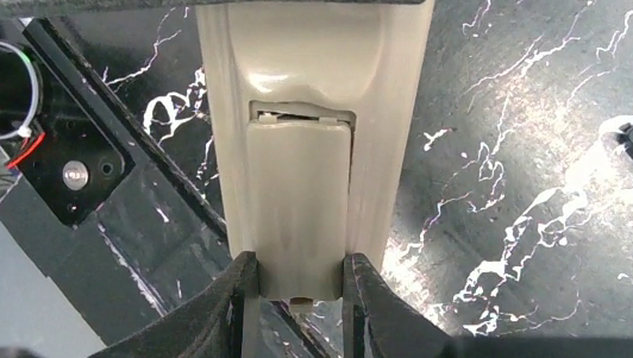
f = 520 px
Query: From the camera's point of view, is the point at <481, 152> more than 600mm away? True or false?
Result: False.
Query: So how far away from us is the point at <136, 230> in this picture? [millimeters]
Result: 352mm, roughly.
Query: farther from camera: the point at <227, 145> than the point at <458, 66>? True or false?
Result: False.
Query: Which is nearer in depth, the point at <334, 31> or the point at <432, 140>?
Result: The point at <334, 31> is closer to the camera.
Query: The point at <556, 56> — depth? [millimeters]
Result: Estimated at 276mm.
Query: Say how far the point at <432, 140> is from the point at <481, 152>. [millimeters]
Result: They're about 28mm apart.
